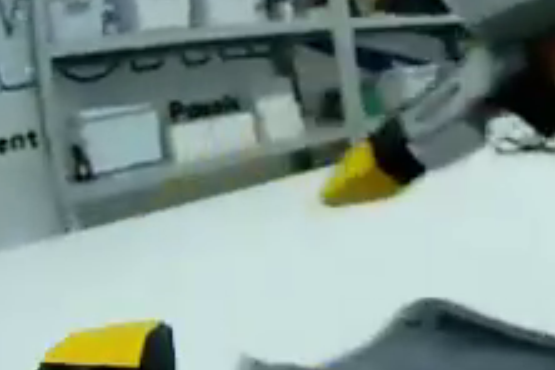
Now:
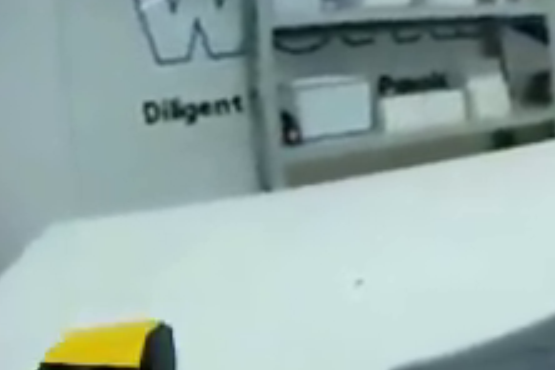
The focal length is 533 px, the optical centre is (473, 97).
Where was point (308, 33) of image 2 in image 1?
[94, 61]
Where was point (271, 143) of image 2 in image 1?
[60, 181]
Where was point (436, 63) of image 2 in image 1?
[226, 86]
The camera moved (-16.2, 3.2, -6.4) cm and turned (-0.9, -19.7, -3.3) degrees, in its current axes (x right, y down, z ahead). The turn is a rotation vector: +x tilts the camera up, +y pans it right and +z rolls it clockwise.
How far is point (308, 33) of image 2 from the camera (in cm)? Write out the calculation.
In image 1: (94, 61)
Lens distortion: too large to triangulate
Depth by eye ~ 273.4 cm
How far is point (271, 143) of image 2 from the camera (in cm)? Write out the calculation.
In image 1: (60, 181)
Lens distortion: too large to triangulate
Depth by eye ~ 208.0 cm
